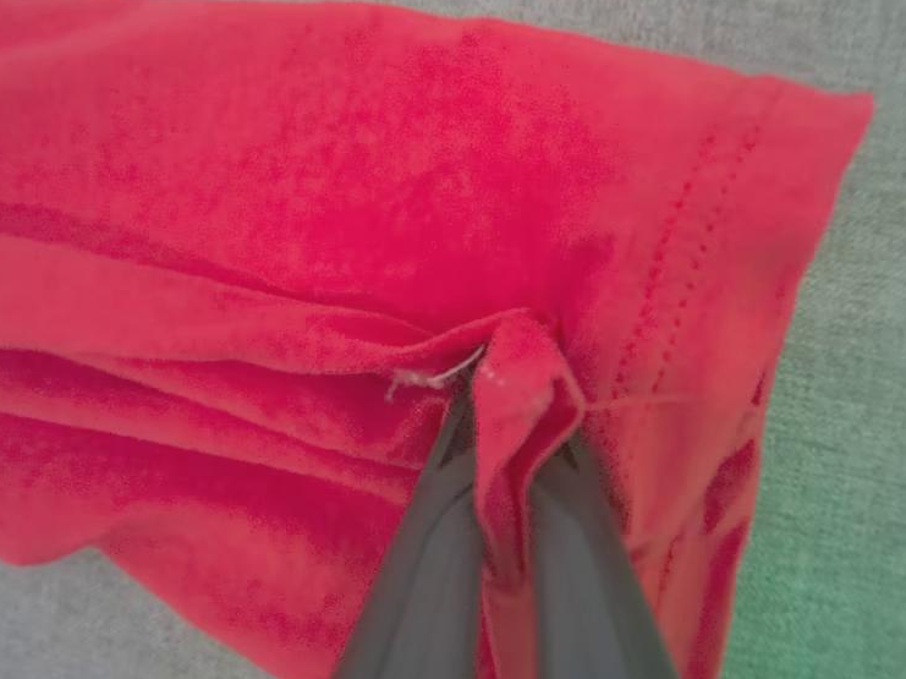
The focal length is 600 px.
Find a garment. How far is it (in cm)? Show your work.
Location: (330, 198)
Endpoints: (254, 661), (297, 3)
Span in pixels = √((297 - 254)² + (661 - 3)²) = 659 px
Physical span ≈ 11.8 cm
Distance from the camera = focal length × physical span / span in pixels = 600 × 11.8 / 659 = 10.7 cm
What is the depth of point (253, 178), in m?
0.11
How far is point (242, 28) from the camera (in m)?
0.11
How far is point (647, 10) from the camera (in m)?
0.11
